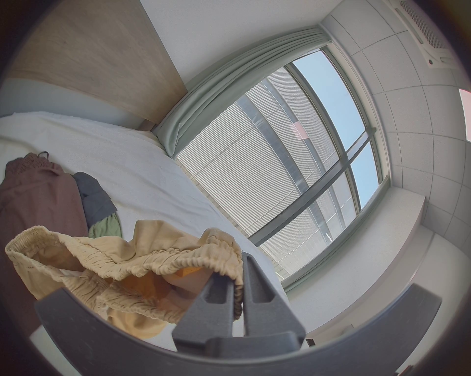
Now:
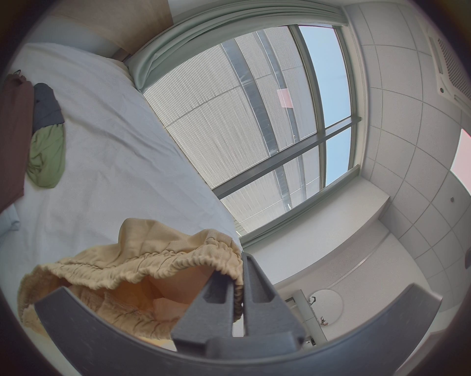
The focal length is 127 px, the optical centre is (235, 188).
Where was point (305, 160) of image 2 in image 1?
[335, 189]
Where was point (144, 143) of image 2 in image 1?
[186, 210]
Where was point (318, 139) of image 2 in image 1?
[342, 165]
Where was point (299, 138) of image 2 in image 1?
[324, 166]
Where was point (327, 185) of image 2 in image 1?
[363, 207]
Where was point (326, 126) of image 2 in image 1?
[346, 149]
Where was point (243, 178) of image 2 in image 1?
[278, 221]
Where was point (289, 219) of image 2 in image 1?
[331, 252]
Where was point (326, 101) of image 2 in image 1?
[339, 124]
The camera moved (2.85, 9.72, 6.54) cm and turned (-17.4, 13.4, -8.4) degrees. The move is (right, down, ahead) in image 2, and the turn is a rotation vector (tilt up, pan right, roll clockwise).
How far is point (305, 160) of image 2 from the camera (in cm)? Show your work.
In image 1: (335, 189)
Lens distortion: too large to triangulate
Estimated depth ≈ 160.7 cm
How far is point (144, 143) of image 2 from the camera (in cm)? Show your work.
In image 1: (186, 210)
Lens distortion: too large to triangulate
Estimated depth ≈ 52.7 cm
